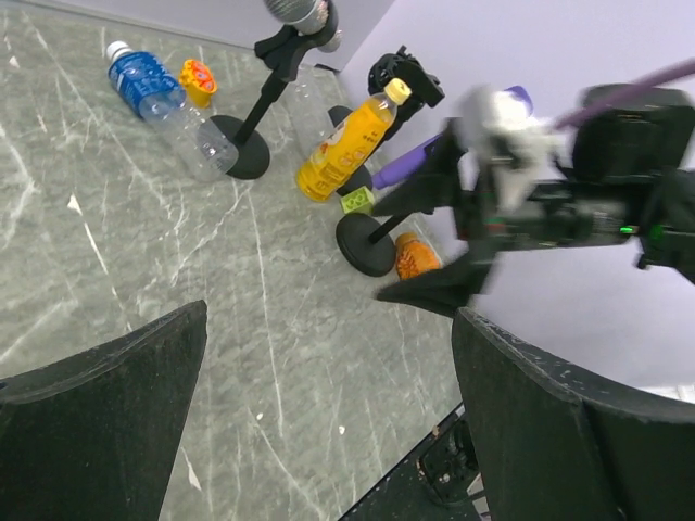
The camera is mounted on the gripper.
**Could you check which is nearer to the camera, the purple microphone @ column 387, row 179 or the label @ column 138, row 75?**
the label

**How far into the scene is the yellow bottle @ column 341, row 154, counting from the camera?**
60.5 cm

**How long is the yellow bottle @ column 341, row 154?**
21.9 cm

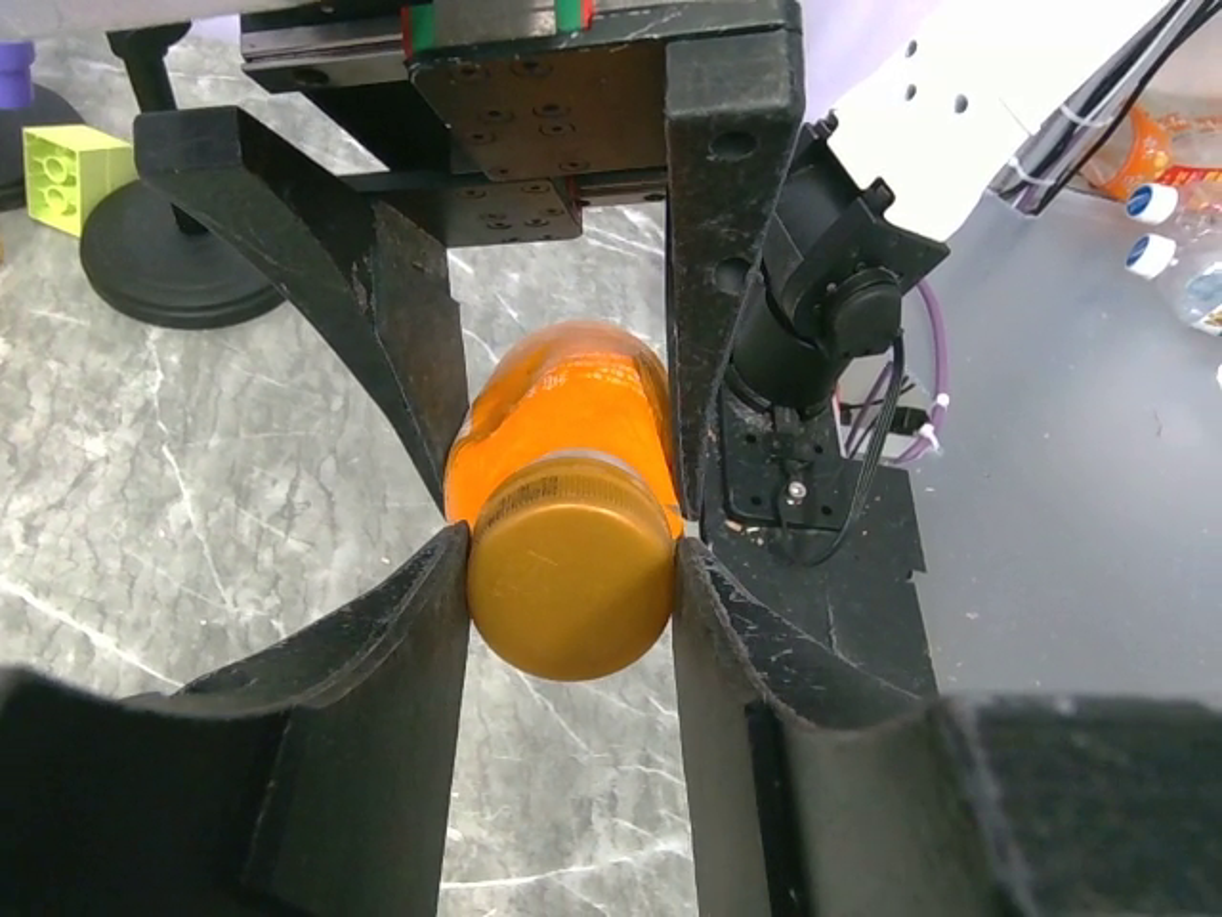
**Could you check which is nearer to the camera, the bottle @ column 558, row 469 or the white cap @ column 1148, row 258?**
the bottle

